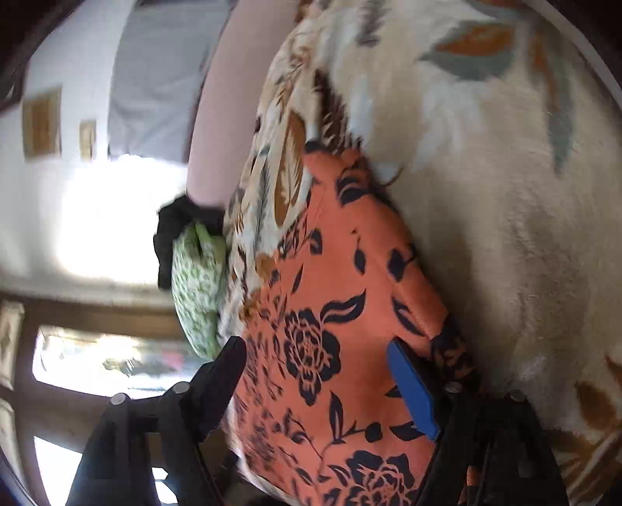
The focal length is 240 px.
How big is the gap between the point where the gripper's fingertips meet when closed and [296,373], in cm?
7.3

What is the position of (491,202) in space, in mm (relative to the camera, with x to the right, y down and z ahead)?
(69, -28, 72)

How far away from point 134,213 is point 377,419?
118.5 centimetres

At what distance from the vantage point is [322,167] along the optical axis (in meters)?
0.13

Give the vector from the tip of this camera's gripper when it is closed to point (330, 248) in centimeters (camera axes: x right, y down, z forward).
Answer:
(0.8, -5.3, 2.0)

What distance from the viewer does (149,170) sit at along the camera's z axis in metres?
0.70

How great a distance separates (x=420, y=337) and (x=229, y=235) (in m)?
0.69

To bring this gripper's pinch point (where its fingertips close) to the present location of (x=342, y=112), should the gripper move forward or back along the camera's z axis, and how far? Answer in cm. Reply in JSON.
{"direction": "forward", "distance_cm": 5.6}

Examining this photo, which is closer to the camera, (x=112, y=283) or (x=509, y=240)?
(x=509, y=240)

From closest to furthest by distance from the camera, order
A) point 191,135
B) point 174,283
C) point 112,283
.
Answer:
1. point 191,135
2. point 174,283
3. point 112,283

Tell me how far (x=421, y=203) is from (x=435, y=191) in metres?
0.01

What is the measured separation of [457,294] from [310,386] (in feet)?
0.40

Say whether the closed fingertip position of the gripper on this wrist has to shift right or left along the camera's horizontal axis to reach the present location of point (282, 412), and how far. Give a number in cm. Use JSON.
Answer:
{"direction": "left", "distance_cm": 3.4}

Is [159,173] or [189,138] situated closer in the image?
[189,138]

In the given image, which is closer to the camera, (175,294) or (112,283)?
(175,294)

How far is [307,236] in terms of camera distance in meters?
0.18

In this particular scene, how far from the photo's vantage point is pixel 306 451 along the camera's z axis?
0.500 feet

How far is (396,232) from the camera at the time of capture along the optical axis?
0.340 feet

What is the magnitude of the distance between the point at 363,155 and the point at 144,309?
158.9cm

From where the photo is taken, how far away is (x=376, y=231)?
0.11 meters

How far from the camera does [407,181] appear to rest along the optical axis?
118mm

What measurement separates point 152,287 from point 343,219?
61.59 inches

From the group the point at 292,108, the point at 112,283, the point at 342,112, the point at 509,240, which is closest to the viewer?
the point at 509,240

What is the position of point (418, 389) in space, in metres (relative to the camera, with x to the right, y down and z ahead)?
(0.037, 0.041, 0.073)

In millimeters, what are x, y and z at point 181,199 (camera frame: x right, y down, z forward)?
(-444, -249, 677)

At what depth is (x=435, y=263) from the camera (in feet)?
0.33

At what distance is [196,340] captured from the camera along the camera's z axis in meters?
0.79
